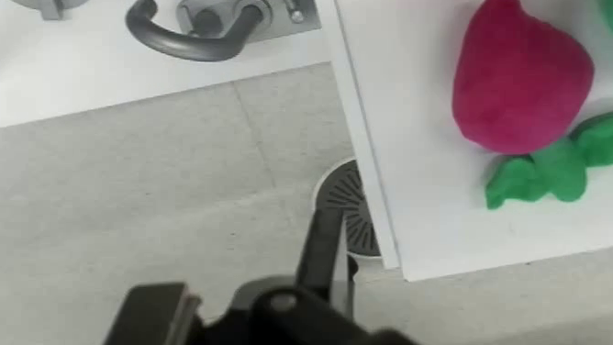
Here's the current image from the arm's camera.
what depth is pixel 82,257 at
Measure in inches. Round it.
57 inches.
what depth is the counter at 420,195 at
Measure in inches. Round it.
13 inches.
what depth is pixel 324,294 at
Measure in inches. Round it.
5 inches.
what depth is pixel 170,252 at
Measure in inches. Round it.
56 inches.
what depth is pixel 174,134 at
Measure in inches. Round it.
50 inches.
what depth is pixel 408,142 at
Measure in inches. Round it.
13 inches.
